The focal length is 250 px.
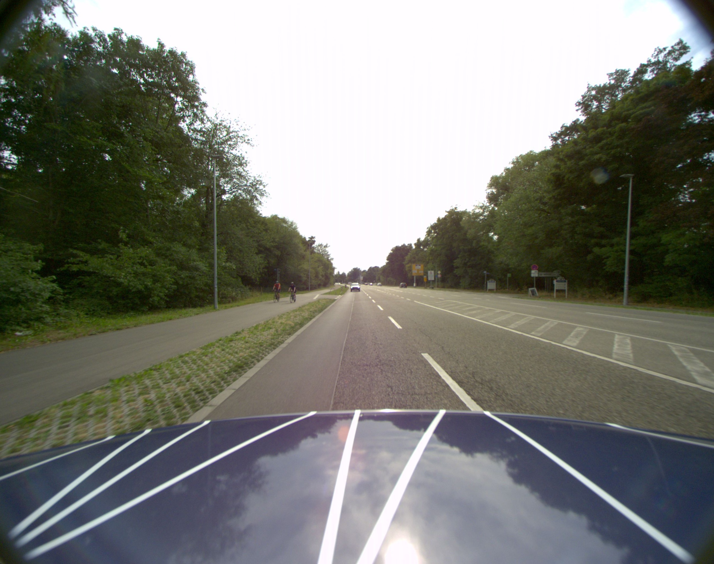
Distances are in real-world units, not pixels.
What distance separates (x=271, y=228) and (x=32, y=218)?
25132 millimetres

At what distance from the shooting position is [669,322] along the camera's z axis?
9.55 m

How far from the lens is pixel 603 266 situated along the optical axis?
2092 centimetres

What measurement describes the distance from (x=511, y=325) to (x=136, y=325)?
1388cm

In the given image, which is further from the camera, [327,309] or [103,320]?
[327,309]

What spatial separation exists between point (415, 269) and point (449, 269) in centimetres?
1292

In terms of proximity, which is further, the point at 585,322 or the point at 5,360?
the point at 585,322

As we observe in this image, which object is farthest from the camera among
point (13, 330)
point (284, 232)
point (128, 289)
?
point (284, 232)

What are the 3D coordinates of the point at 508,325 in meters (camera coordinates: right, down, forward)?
(5.57, 1.50, 9.32)

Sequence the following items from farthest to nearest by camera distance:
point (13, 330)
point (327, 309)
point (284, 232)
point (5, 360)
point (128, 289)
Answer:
point (284, 232) > point (327, 309) > point (128, 289) > point (13, 330) > point (5, 360)

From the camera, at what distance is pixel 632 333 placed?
25.0ft

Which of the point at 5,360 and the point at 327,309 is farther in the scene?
the point at 327,309

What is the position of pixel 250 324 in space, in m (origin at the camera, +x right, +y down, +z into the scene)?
(-4.45, 1.66, 10.37)

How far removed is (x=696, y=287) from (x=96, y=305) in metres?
32.3

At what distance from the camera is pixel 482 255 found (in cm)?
4535

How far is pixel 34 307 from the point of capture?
674 centimetres

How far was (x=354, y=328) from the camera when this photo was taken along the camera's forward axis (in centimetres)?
927

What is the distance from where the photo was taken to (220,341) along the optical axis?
746 centimetres

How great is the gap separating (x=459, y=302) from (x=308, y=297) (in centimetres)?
1530

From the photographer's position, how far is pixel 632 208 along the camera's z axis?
61.1 feet

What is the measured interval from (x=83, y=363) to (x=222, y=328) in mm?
4069

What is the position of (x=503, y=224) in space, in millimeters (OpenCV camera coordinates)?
(15473, -6416, 26666)

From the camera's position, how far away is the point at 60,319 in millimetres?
8147
